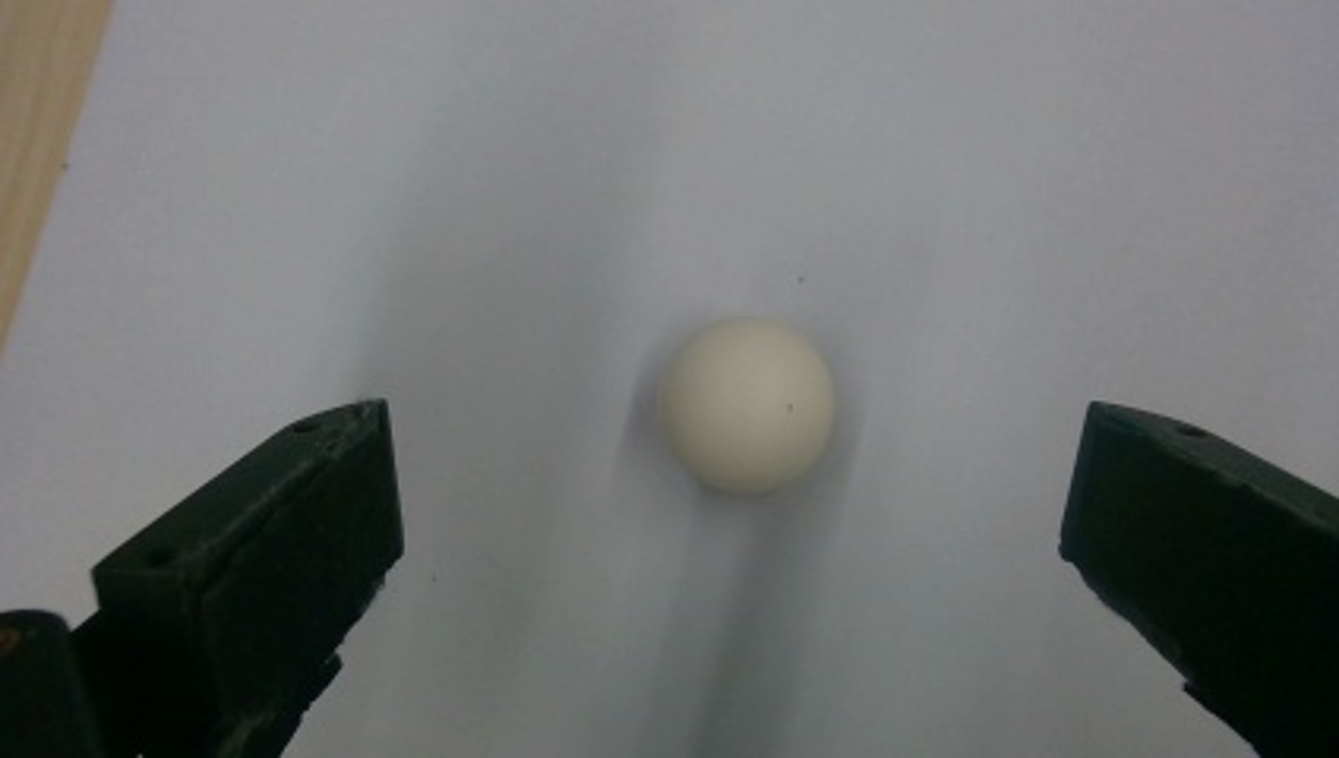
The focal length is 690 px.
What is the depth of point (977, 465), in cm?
17.0
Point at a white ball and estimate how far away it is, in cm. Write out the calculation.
Position in the image: (746, 386)
Endpoints: (661, 407), (835, 407)
Size in pixels = 835 - 661 = 174 px
Physical size ≈ 3.8 cm
Distance = focal length · physical size / size in pixels = 690 · 3.8 / 174 = 15.1 cm
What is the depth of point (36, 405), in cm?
21.9
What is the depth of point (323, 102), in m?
0.215
